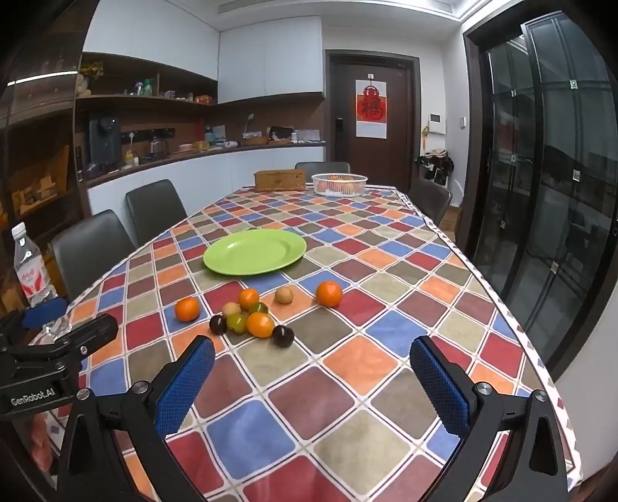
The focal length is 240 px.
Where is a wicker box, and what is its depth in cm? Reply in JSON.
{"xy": [275, 180], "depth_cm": 111.6}
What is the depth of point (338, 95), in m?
2.046
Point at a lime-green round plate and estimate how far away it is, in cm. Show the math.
Pixel: (262, 250)
Endpoints: (203, 259), (306, 244)
Size in the image = sqrt((306 - 203)^2 + (259 - 244)^2) = 104 px
Actual size ≈ 21.8 cm
Distance = focal length * actual size / size in the image = 240 * 21.8 / 104 = 50.3 cm
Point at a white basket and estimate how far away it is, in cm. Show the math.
Pixel: (331, 184)
Endpoints: (313, 184), (365, 184)
Size in the image = 365 - 313 = 52 px
Actual size ≈ 23.4 cm
Distance = focal length * actual size / size in the image = 240 * 23.4 / 52 = 108.0 cm
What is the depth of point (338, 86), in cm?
199.4
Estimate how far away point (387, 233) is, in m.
0.616
